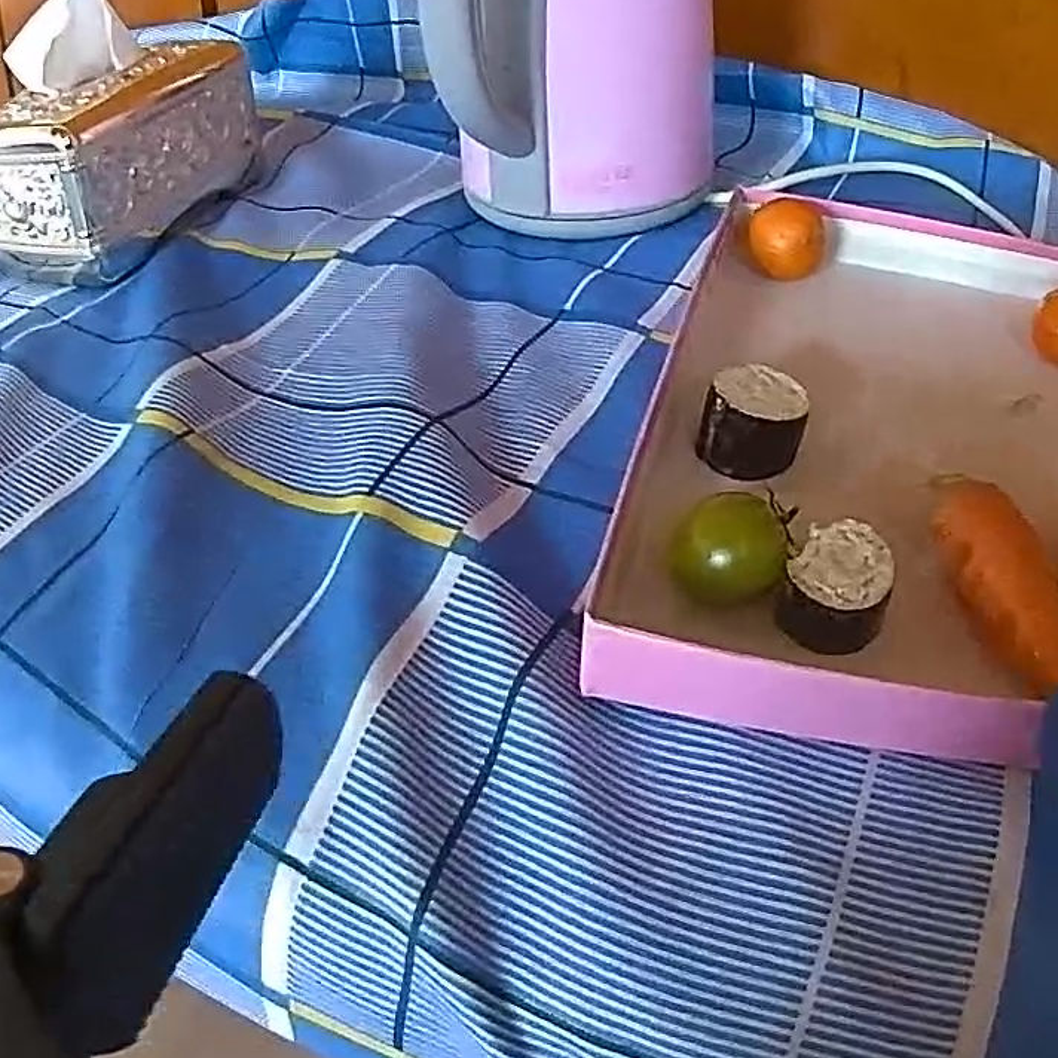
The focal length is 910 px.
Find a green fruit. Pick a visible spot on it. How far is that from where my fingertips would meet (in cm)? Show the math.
Where the fingertips would meet: pixel (652, 645), depth ≈ 13.1 cm
Green fruit: pixel (727, 552), depth ≈ 24.5 cm
Ahead = object depth - fingertip depth = 24.5 - 13.1 = 11.4 cm
Right of the fingertips ≈ 2.0 cm
Down from the fingertips ≈ 0.4 cm
Total distance = √(ahead² + right² + down²) = √(11.4² + 2.0² + 0.4²) = 11.6 cm
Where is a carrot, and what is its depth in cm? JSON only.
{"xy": [982, 538], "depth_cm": 25.8}
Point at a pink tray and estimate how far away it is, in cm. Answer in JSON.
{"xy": [917, 363], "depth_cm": 38.2}
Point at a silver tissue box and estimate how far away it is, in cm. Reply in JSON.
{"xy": [83, 176], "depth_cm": 40.4}
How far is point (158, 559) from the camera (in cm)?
26.2
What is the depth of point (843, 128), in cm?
59.7
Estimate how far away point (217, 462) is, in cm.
30.6
